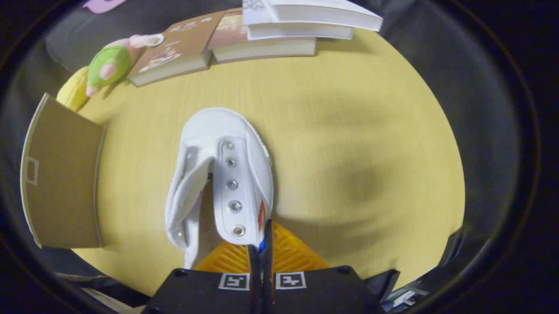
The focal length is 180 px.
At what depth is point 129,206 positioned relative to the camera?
18.7 centimetres

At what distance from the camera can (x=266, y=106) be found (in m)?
0.22

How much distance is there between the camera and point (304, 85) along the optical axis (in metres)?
0.22

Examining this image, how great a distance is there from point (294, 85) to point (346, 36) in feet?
0.42

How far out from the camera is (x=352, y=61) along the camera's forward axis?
23.6cm

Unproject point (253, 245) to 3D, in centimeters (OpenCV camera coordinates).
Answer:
(-1.7, 7.2, 10.9)

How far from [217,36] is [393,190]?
383 mm

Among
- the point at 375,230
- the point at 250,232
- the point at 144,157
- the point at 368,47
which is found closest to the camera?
the point at 250,232

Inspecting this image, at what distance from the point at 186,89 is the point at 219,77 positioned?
5.7 cm

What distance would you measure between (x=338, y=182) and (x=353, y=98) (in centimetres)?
13.1

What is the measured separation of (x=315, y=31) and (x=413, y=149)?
23.6cm

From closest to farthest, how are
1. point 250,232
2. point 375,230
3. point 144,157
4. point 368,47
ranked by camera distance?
point 250,232 < point 375,230 < point 144,157 < point 368,47

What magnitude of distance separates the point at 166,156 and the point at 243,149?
0.13m

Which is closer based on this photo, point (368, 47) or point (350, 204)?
point (350, 204)

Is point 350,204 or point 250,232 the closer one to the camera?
point 250,232

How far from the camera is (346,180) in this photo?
0.19m

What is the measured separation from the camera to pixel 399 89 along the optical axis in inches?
8.77

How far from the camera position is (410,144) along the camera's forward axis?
0.660ft

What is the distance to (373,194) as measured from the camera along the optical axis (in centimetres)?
18.7

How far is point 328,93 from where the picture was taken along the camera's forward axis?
8.66 inches

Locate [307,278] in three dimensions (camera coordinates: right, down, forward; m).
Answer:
(0.015, 0.067, 0.065)

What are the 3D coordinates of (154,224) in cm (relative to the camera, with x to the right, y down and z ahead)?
(-16.9, 10.8, 18.2)
